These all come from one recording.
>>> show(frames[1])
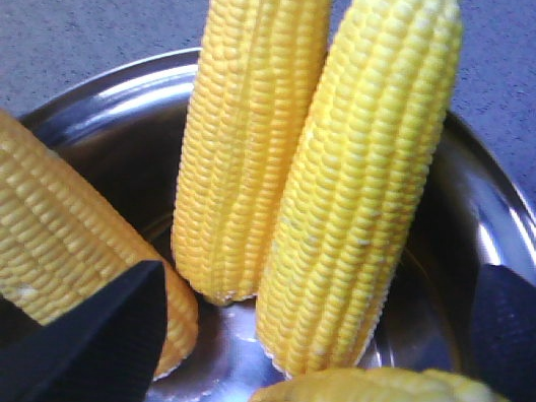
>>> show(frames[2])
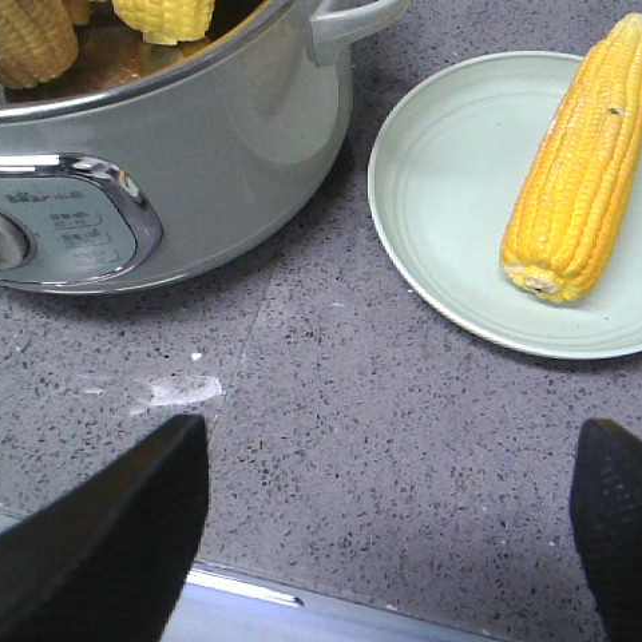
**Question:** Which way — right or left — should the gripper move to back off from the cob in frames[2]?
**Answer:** Right

